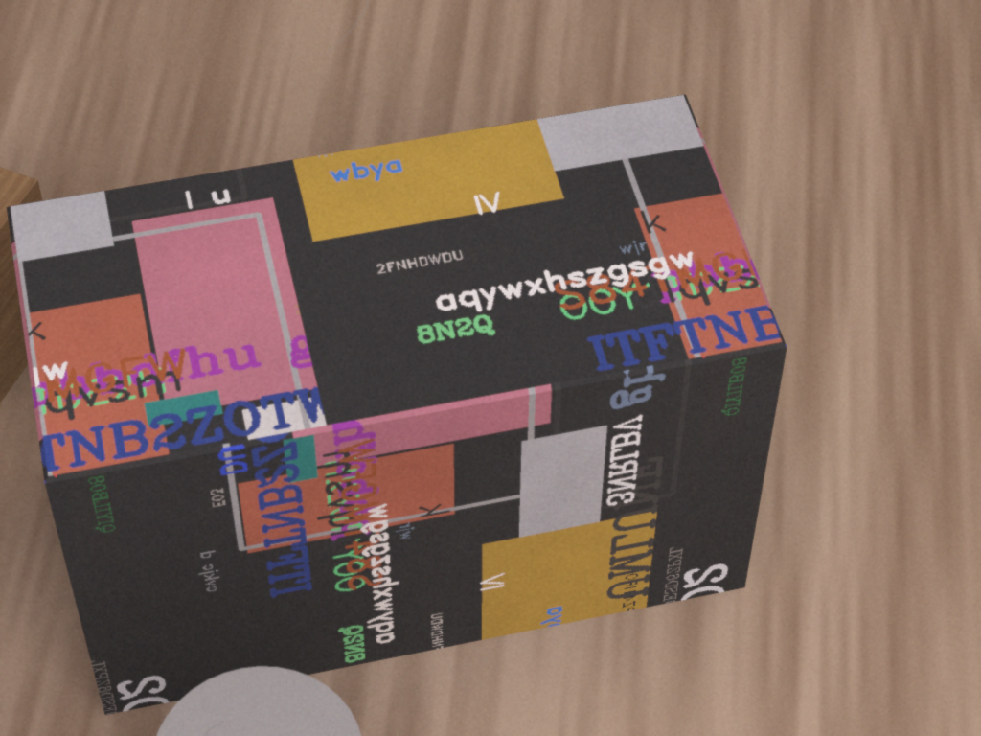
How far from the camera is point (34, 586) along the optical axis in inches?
18.22

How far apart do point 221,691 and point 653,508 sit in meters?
0.127

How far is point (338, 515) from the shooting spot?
40.9 centimetres

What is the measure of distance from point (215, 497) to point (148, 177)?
0.155 metres

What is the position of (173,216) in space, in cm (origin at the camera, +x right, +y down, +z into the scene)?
(-5.8, -2.8, 41.7)

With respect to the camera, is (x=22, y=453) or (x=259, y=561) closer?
(x=259, y=561)

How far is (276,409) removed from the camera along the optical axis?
39.0cm

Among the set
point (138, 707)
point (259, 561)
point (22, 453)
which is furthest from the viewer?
point (22, 453)

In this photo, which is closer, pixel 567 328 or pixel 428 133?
pixel 567 328

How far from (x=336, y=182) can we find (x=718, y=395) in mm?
81

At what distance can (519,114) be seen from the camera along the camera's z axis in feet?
1.788

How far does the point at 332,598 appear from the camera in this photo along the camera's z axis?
0.430m

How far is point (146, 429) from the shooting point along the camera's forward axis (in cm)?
38.7

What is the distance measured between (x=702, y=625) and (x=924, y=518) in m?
0.054

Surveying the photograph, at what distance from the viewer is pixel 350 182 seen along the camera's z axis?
42.3 cm

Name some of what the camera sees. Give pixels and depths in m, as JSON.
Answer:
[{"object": "box", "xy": [397, 396], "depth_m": 0.392}]

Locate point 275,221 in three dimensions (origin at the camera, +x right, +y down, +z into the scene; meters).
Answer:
(-0.039, -0.027, 0.417)

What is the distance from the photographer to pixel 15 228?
41.5 centimetres
